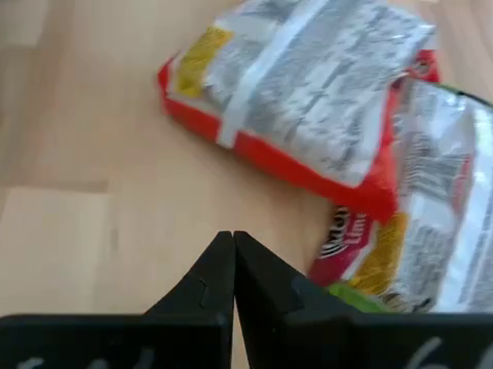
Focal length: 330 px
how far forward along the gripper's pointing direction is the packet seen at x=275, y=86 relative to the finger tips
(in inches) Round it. 2 in more.
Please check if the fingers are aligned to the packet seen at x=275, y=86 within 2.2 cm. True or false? False.
